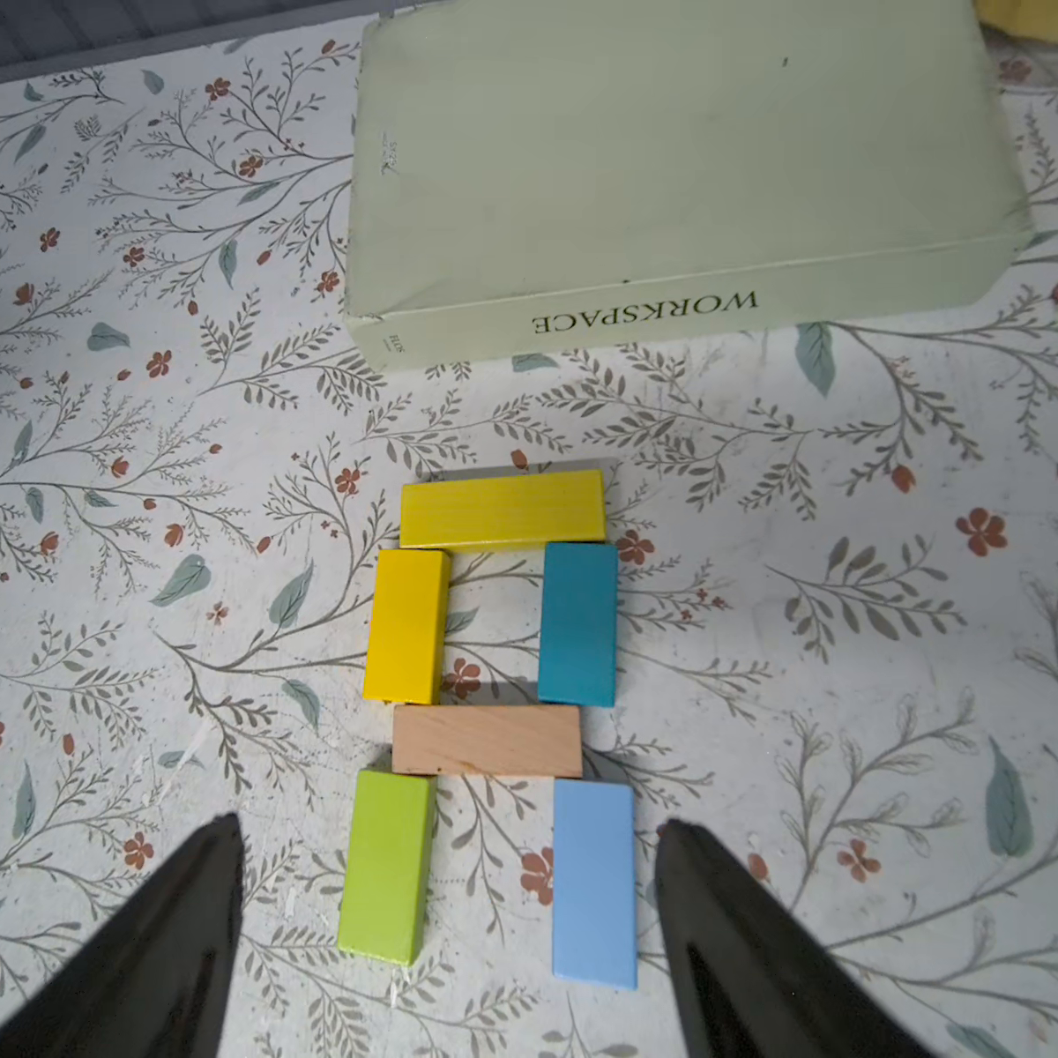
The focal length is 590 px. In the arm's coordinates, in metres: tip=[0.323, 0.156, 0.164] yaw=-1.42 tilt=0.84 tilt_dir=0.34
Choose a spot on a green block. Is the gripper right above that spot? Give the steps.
Green block: pixel (386, 865)
Going straight down, the gripper lands at: (540, 795)
Offset right in the image ≈ -0.059 m
Offset up in the image ≈ -0.023 m
Image right, in the arm's axes = (cos(yaw), sin(yaw)) = (cos(-1.42), sin(-1.42)) = (0.150, -0.989)
Image up, in the arm's axes = (-sin(yaw), cos(yaw)) = (0.989, 0.150)
Move = offset right · image right + offset up · image up = -0.059 · (0.150, -0.989) + (-0.023) · (0.989, 0.150) = (-0.032, 0.055) m
Target = tip + move = (0.323, 0.156) + (-0.032, 0.055) = (0.291, 0.211) m
Length of the move = √((-0.032)² + 0.055²) = 0.064 m
Lined up (within 0.02 m)? 0.064 ≥ 0.02, so no
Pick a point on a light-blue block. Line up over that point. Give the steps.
Light-blue block: pixel (594, 884)
Going straight down, the gripper lands at: (540, 795)
Offset right in the image ≈ 0.019 m
Offset up in the image ≈ -0.026 m
Image right, in the arm's axes = (cos(yaw), sin(yaw)) = (cos(-1.42), sin(-1.42)) = (0.150, -0.989)
Image up, in the arm's axes = (-sin(yaw), cos(yaw)) = (0.989, 0.150)
Move = offset right · image right + offset up · image up = 0.019 · (0.150, -0.989) + (-0.026) · (0.989, 0.150) = (-0.023, -0.023) m
Target = tip + move = (0.323, 0.156) + (-0.023, -0.023) = (0.300, 0.133) m
Length of the move = √((-0.023)² + (-0.023)²) = 0.033 m
Lined up before the move (within 0.02 m)? 0.033 ≥ 0.02, so no
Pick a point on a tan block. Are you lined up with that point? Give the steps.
Tan block: pixel (486, 741)
Going straight down, the gripper lands at: (540, 795)
Offset right in the image ≈ -0.019 m
Offset up in the image ≈ 0.019 m
Image right, in the arm's axes = (cos(yaw), sin(yaw)) = (cos(-1.42), sin(-1.42)) = (0.150, -0.989)
Image up, in the arm's axes = (-sin(yaw), cos(yaw)) = (0.989, 0.150)
Move = offset right · image right + offset up · image up = -0.019 · (0.150, -0.989) + 0.019 · (0.989, 0.150) = (0.016, 0.022) m
Target = tip + move = (0.323, 0.156) + (0.016, 0.022) = (0.339, 0.178) m
Length of the move = √(0.016² + 0.022²) = 0.027 m
Lined up (within 0.02 m)? 0.027 ≥ 0.02, so no
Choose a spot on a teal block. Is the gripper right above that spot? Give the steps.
Teal block: pixel (577, 622)
Going straight down, the gripper lands at: (540, 795)
Offset right in the image ≈ 0.019 m
Offset up in the image ≈ 0.062 m
Image right, in the arm's axes = (cos(yaw), sin(yaw)) = (cos(-1.42), sin(-1.42)) = (0.150, -0.989)
Image up, in the arm's axes = (-sin(yaw), cos(yaw)) = (0.989, 0.150)
Move = offset right · image right + offset up · image up = 0.019 · (0.150, -0.989) + 0.062 · (0.989, 0.150) = (0.064, -0.009) m
Target = tip + move = (0.323, 0.156) + (0.064, -0.009) = (0.387, 0.147) m
Length of the move = √(0.064² + (-0.009)²) = 0.065 m
Lined up (within 0.02 m)? 0.065 ≥ 0.02, so no
